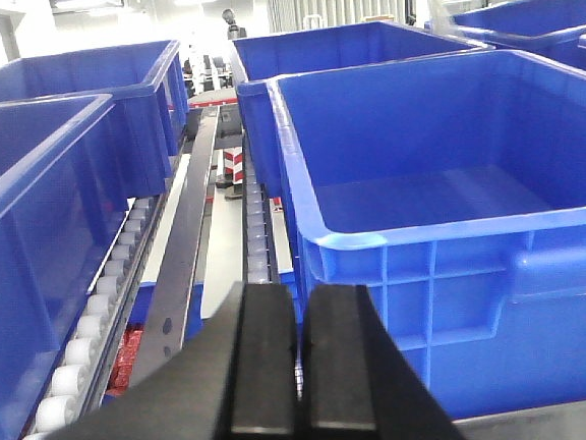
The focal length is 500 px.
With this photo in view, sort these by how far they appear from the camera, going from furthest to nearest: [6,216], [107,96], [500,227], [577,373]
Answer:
[107,96], [6,216], [577,373], [500,227]

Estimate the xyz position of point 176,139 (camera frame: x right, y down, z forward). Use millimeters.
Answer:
(-210, -146, 900)

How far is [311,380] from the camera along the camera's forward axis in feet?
0.286

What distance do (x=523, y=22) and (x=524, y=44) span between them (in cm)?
36.5

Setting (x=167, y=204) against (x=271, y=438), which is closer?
(x=271, y=438)

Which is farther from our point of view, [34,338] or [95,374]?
[95,374]

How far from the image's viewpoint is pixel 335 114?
2.146ft

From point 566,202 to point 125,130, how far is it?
0.587 metres

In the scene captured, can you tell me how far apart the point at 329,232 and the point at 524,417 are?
18.2 centimetres

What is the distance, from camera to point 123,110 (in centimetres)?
73.2

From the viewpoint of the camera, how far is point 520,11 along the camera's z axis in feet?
3.430

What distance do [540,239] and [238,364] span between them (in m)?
0.232

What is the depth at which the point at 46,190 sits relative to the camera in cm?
45.1

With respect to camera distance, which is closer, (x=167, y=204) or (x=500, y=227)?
(x=500, y=227)

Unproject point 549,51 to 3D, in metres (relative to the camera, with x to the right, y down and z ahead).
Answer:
(0.370, -0.243, 0.729)

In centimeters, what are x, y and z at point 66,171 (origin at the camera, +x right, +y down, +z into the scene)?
(-22.9, -4.9, 50.4)

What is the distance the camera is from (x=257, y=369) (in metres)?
0.092

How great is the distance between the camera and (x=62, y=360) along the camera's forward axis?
0.456 m

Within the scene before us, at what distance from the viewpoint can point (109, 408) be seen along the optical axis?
2.85 inches

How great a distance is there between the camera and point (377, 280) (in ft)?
0.911

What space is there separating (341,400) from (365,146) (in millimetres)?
617

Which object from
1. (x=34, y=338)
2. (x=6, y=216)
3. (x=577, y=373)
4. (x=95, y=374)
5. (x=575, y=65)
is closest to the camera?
(x=577, y=373)

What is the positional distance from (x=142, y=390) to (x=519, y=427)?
0.320m
